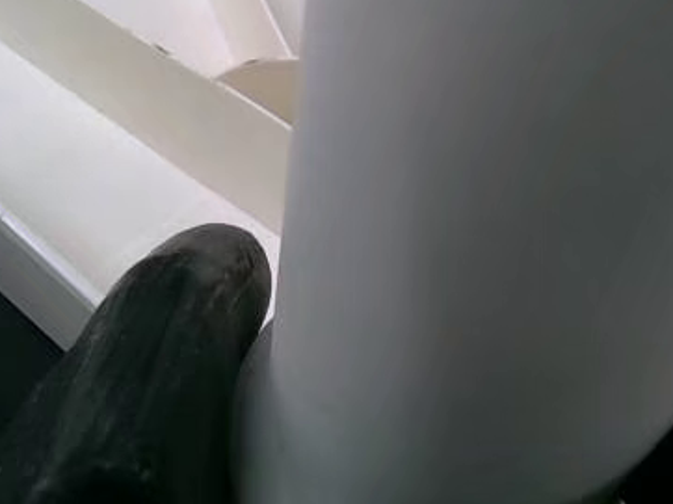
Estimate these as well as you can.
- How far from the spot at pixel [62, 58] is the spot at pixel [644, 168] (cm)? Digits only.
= 16.4
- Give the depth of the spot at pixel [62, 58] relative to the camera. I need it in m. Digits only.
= 0.180
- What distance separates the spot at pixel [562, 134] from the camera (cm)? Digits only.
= 4.6
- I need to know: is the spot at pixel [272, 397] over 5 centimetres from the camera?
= yes
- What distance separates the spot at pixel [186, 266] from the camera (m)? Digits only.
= 0.073
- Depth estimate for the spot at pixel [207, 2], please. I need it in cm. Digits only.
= 21.4
